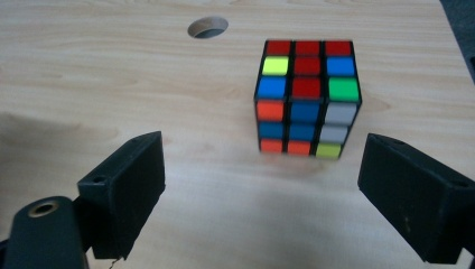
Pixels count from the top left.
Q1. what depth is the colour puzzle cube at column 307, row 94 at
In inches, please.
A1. 5.2 inches.

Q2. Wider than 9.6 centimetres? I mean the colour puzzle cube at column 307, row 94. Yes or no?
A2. No.

